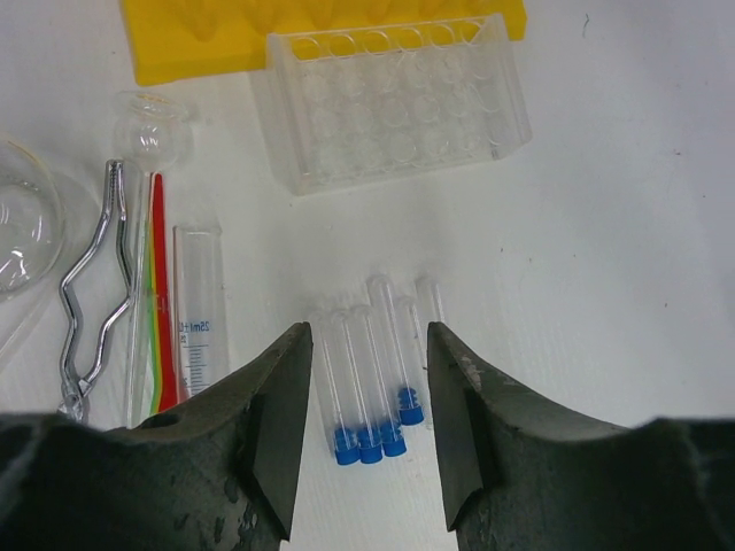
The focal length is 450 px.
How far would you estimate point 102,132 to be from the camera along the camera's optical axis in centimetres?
23.0

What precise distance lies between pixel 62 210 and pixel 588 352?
31.4 centimetres

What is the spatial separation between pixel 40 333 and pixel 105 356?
0.031 meters

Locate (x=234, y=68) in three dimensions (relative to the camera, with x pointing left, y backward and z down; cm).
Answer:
(7.7, -24.5, -11.4)

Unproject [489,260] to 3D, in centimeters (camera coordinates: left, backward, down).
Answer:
(-7.1, -27.7, -0.9)

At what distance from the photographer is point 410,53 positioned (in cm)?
27.0

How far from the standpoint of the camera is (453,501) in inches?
4.03

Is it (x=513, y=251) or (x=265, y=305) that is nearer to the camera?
(x=265, y=305)

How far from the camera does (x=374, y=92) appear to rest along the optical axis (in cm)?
26.5

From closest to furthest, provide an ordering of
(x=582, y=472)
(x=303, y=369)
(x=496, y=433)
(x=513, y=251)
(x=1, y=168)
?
(x=582, y=472) → (x=496, y=433) → (x=303, y=369) → (x=1, y=168) → (x=513, y=251)

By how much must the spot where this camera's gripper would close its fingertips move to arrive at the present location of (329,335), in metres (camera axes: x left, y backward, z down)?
(0.023, -0.101, 0.015)

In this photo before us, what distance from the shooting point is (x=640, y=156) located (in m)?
0.309

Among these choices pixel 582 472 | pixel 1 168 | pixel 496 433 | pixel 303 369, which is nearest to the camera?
pixel 582 472

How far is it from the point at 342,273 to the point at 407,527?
14.9 cm

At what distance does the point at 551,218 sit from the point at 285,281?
6.85 inches

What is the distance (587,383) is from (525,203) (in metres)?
0.123

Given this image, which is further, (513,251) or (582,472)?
(513,251)

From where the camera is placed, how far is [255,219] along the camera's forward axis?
0.245 m

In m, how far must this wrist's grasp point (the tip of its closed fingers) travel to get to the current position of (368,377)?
0.111

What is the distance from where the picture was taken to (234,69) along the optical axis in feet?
0.808

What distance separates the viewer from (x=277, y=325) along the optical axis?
0.244 meters

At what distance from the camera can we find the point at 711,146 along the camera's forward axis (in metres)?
0.325

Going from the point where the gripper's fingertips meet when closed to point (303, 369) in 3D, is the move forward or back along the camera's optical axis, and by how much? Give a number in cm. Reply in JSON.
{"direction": "back", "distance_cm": 2.0}

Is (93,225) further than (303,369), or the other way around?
(93,225)

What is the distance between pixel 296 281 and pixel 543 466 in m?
0.209

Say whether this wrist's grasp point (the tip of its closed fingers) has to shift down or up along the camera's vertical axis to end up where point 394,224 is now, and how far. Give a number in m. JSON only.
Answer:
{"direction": "up", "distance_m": 0.049}

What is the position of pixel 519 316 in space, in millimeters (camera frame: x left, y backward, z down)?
(-90, -279, 26)
